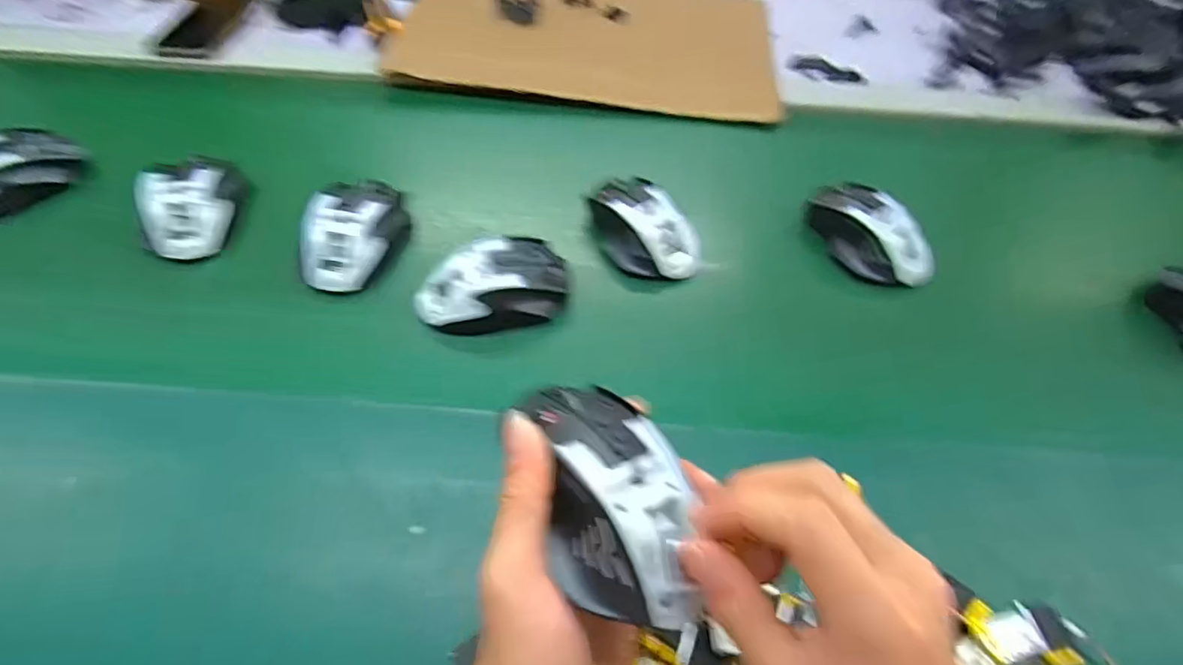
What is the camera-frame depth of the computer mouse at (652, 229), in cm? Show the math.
Edge pixels: (592, 231), (696, 231)
Real span parallel to the image plane ≈ 8.9 cm
Span in the image = 696 − 592 = 104 px
Focal length ≈ 590 px
Depth = focal length × real span / span in the image = 590 × 8.9 / 104 = 50.5 cm
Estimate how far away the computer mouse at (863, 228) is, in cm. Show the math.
Edge pixels: (820, 187), (925, 284)
Real span parallel to the image plane ≈ 12.4 cm
Span in the image = √((925 − 820)² + (284 − 187)²) = 143 px
Depth = focal length × real span / span in the image = 590 × 12.4 / 143 = 51.2 cm
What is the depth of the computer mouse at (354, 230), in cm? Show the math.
Edge pixels: (354, 182), (354, 293)
Real span parallel to the image plane ≈ 9.0 cm
Span in the image = 293 − 182 = 111 px
Depth = focal length × real span / span in the image = 590 × 9.0 / 111 = 47.8 cm
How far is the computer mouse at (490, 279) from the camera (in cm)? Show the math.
Edge pixels: (413, 298), (569, 272)
Real span parallel to the image plane ≈ 12.3 cm
Span in the image = √((569 − 413)² + (298 − 272)²) = 158 px
Depth = focal length × real span / span in the image = 590 × 12.3 / 158 = 45.9 cm
